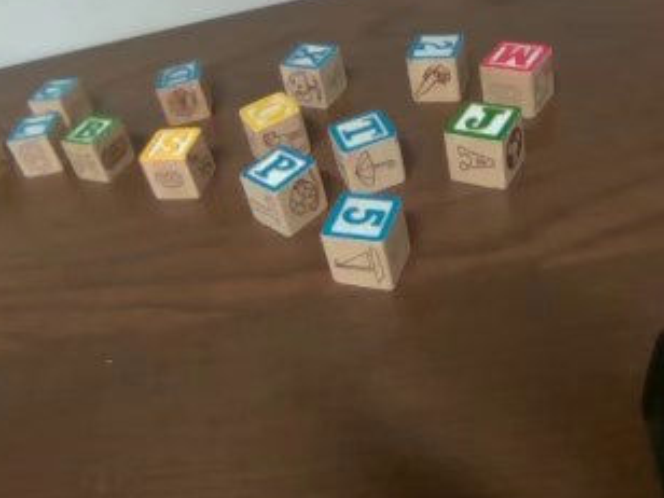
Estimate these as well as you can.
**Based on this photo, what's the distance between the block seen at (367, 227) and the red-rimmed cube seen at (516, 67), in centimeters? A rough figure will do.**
14

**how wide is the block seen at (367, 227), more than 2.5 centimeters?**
Yes.

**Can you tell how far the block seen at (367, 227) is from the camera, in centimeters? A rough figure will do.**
30

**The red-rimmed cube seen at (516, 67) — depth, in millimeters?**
376

